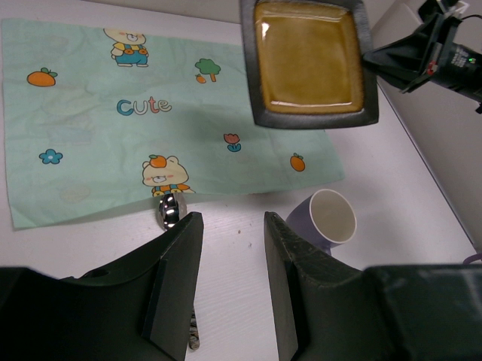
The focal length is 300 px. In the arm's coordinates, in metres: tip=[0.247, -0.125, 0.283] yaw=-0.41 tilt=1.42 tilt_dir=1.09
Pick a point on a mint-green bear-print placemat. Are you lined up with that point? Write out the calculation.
Mint-green bear-print placemat: pixel (123, 116)
Going straight down, the gripper lands at: (156, 297)
Offset right in the picture ≈ -0.089 m
Offset up in the picture ≈ 0.265 m
Picture right, in the arm's axes = (cos(yaw), sin(yaw)) = (cos(-0.41), sin(-0.41)) = (0.917, -0.399)
Picture up, in the arm's axes = (-sin(yaw), cos(yaw)) = (0.399, 0.917)
Move = offset right × picture right + offset up × picture up = -0.089 × (0.917, -0.399) + 0.265 × (0.399, 0.917) = (0.024, 0.279) m
Target = tip + move = (0.247, -0.125) + (0.024, 0.279) = (0.271, 0.154) m
Length of the move = √(0.024² + 0.279²) = 0.280 m
Lined up (within 0.02 m)? 0.280 ≥ 0.02, so no
